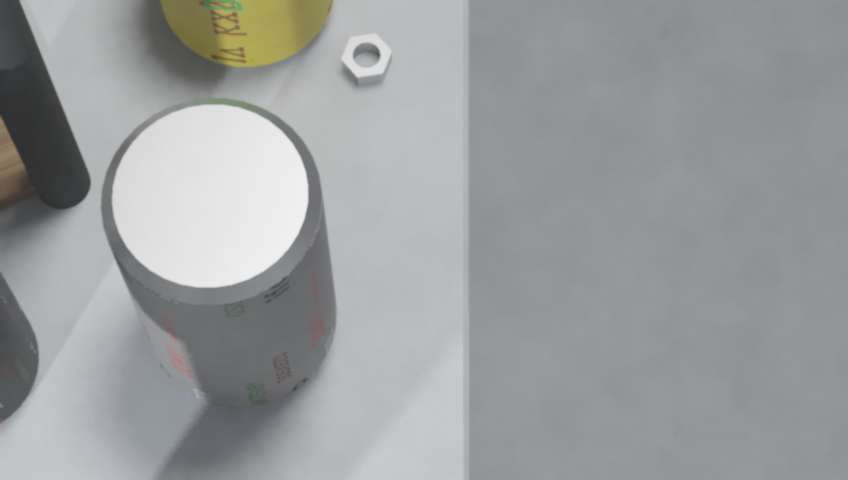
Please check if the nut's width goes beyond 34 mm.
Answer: nope
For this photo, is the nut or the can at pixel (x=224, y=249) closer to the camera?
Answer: The can, it seems.
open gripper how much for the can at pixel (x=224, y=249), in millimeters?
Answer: Maybe 64 mm.
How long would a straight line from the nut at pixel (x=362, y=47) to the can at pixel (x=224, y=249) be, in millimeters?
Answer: 171 mm
